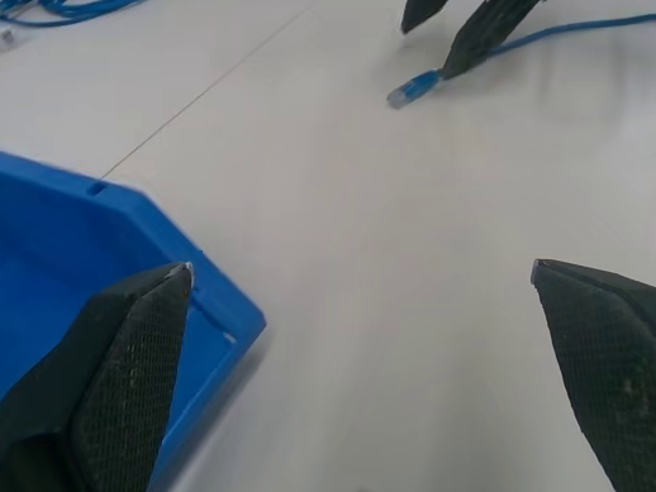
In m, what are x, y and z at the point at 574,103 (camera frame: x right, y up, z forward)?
(0.159, 0.093, 0.319)

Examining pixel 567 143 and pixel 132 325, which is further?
pixel 567 143

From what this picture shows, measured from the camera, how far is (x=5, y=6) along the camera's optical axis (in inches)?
22.51

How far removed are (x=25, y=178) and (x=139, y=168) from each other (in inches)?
5.47

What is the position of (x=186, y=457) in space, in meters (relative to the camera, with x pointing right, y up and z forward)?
(-0.051, -0.076, 0.181)

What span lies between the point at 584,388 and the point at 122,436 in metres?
0.072

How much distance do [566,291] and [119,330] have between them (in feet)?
0.244

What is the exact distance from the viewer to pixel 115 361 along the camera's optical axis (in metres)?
0.067

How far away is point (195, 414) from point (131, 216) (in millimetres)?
68

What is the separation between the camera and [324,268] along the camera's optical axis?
239 mm

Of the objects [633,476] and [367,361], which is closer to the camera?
[633,476]

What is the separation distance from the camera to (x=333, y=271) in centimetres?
23.7

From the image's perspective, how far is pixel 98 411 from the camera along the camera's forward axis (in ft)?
0.202

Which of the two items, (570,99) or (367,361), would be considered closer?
(367,361)

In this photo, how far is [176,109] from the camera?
373 millimetres

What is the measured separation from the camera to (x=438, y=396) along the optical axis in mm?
183

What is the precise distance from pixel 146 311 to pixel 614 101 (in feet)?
1.096

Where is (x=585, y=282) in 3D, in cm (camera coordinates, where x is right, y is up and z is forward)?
(4.3, -0.6, 8.4)

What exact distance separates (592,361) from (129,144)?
330mm

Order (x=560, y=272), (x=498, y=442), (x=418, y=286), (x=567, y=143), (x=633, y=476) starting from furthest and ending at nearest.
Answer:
(x=567, y=143) > (x=418, y=286) > (x=498, y=442) > (x=560, y=272) > (x=633, y=476)

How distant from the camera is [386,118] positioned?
32.9 cm

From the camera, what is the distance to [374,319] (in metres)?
0.215

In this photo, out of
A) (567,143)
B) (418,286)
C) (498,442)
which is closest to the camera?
(498,442)
